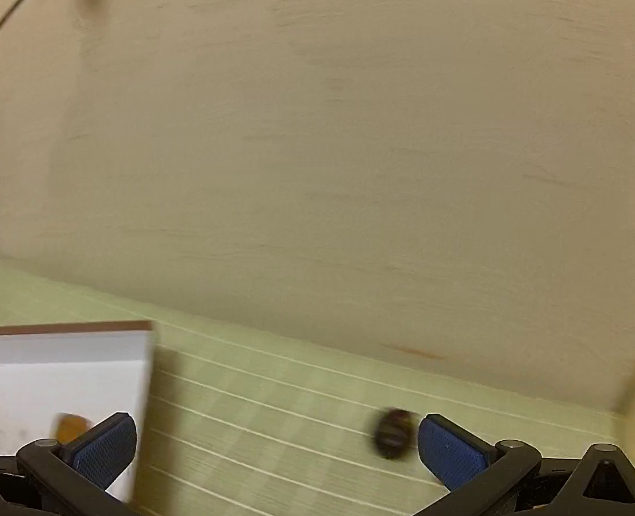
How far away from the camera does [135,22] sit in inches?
16.30

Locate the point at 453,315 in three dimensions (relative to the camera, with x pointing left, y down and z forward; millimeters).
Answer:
(-134, 53, 408)

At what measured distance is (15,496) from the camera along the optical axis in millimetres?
63

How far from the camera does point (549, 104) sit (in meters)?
0.323

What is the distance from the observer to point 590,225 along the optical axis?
1.113 feet

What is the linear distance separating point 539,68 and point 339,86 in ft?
0.610

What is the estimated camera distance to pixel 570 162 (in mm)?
332

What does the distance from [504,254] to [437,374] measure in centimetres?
13.2

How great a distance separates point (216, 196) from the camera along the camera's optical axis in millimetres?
451

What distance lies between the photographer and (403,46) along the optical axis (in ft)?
1.148

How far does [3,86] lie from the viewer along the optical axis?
0.503 metres

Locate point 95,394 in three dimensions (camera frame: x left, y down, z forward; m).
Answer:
(0.193, 0.116, 0.326)

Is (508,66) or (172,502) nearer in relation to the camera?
(172,502)

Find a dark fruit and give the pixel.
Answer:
(391, 432)

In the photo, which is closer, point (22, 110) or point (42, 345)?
point (42, 345)

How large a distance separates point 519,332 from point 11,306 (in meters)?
0.596

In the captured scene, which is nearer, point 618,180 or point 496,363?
point 618,180

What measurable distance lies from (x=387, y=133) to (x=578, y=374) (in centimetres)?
30.6
